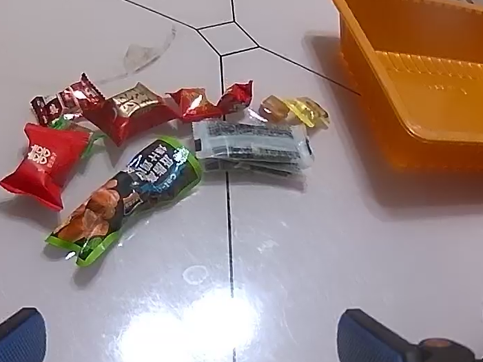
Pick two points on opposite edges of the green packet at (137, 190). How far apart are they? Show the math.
Real size ≈ 10.8 cm
Edges: (66, 248), (189, 150)
Size in the image = √((189 − 66)² + (248 − 150)²) = 157 px
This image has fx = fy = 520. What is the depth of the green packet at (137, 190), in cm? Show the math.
Depth = focal length × real size / size in the image = 520 × 10.8 / 157 = 35.8 cm
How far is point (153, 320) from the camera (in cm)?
30.7
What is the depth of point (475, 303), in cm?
34.1
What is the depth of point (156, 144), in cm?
36.4
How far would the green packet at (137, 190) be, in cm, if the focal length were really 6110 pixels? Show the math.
Depth = focal length × real size / size in the image = 6110 × 10.8 / 157 = 420.3 cm
